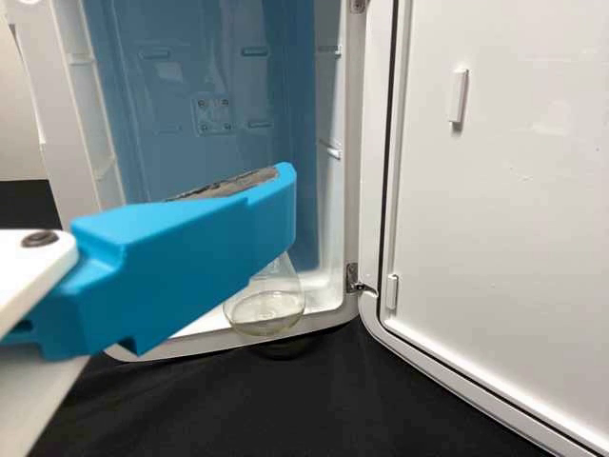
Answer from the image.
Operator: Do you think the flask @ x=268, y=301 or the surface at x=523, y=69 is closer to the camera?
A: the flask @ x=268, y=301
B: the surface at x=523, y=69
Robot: B
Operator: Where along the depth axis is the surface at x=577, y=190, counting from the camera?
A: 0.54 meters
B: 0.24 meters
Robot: B
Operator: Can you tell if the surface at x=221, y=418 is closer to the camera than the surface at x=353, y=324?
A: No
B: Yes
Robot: B
